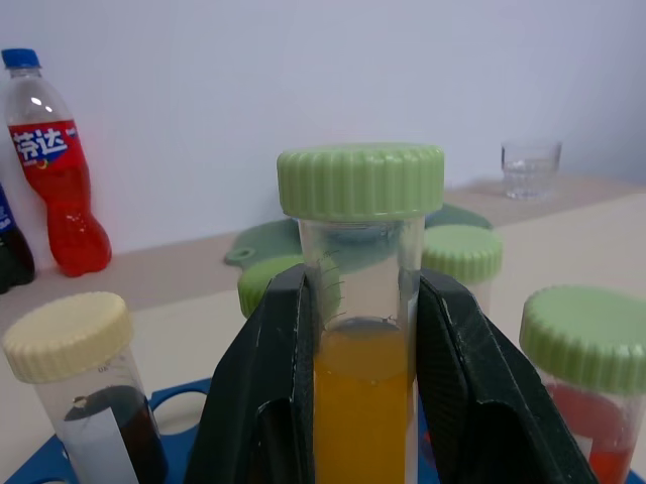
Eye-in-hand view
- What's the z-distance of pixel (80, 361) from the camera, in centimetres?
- 11.9 centimetres
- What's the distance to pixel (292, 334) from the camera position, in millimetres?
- 69 millimetres
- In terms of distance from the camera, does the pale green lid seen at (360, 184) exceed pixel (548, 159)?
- no
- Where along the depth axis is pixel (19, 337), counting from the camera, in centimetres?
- 11.6 centimetres
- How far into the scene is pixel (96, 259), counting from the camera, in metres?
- 0.481 metres
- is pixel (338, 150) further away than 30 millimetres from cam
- yes
